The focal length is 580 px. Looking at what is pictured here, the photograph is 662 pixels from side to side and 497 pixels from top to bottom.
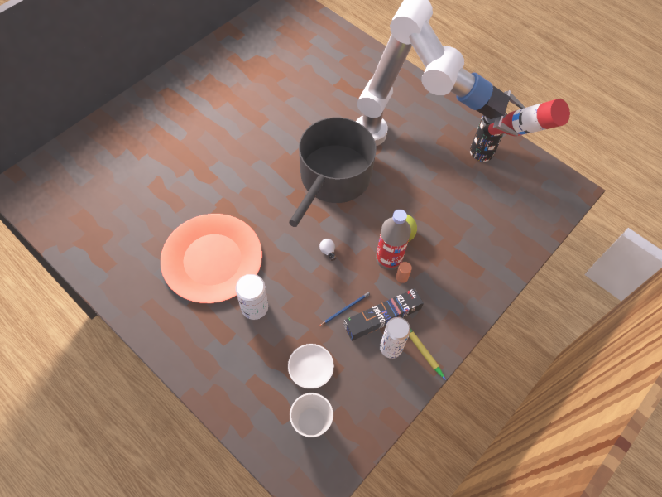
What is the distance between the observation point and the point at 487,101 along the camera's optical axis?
51.30 inches

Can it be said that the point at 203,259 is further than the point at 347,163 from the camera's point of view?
No

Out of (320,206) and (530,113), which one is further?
(320,206)

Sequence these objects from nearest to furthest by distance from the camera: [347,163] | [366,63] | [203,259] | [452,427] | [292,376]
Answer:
[292,376]
[203,259]
[347,163]
[366,63]
[452,427]

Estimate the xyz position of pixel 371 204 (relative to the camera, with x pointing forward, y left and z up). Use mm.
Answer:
(1555, -107, 119)

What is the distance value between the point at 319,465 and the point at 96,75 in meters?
1.185

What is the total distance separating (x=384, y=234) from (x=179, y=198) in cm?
57.3

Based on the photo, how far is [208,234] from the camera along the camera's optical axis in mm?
1492

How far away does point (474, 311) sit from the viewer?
141.6cm

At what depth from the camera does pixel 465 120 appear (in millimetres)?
1702

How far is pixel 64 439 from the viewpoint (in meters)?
2.134

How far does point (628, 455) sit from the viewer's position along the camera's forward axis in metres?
2.165

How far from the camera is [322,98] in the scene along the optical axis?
5.659 feet

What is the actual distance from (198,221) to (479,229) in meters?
0.734

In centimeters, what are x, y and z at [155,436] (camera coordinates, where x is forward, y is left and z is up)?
(214.7, 65.0, -69.6)

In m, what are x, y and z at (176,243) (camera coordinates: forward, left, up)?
(1.467, 0.390, 0.014)

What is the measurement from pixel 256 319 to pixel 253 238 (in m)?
0.214

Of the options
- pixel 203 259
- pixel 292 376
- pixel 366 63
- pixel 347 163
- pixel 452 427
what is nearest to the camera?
pixel 292 376

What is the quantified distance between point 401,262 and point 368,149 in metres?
0.328

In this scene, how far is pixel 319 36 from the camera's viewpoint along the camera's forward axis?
1849mm

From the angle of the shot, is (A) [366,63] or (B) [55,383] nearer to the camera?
(A) [366,63]

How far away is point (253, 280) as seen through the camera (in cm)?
130.5

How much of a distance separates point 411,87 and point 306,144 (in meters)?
0.419
